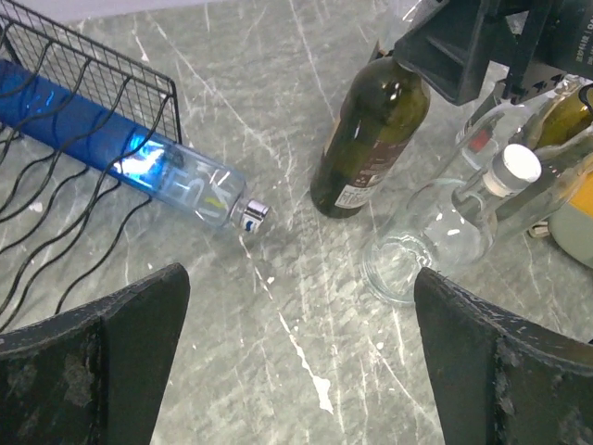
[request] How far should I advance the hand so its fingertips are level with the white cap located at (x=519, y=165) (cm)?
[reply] 13.8
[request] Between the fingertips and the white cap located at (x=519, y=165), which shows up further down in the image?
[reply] the fingertips
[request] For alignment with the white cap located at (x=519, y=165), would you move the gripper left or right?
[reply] right
